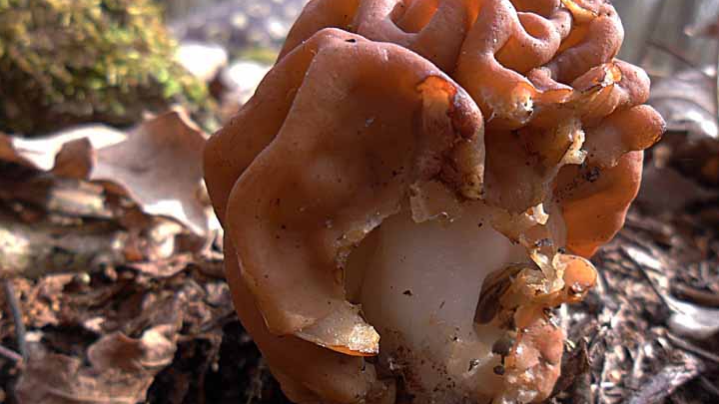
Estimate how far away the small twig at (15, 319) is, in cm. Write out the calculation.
Endpoints: (7, 280), (26, 358)
Physical size ≈ 3.1 cm
Size in pixels = √((26 - 7)² + (358 - 280)²) = 80 px
Focal length ≈ 700 px
Depth = focal length · physical size / size in pixels = 700 · 3.1 / 80 = 27.1 cm
